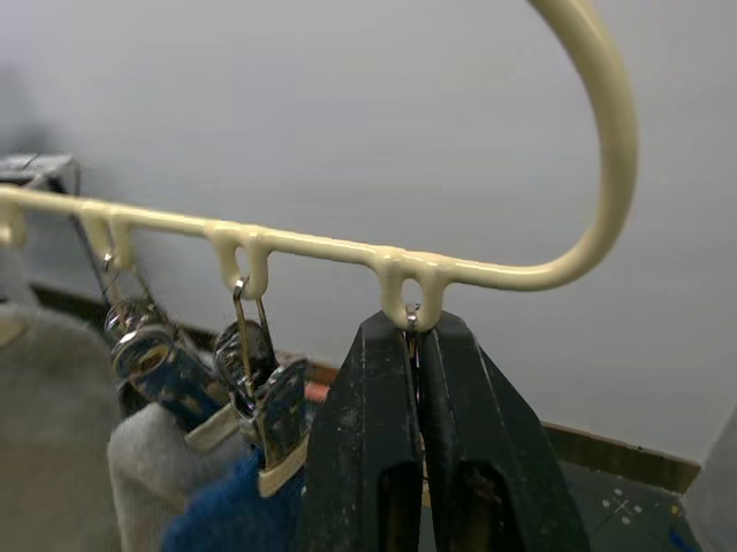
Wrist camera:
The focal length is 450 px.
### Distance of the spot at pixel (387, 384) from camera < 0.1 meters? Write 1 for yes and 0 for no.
1

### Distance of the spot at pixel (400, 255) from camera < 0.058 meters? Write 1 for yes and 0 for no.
0

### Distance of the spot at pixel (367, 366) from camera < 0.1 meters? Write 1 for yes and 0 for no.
1

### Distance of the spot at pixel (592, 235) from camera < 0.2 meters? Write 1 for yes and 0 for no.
1

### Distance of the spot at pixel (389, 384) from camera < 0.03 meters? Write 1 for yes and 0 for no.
0

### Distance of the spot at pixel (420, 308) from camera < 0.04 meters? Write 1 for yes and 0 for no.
0

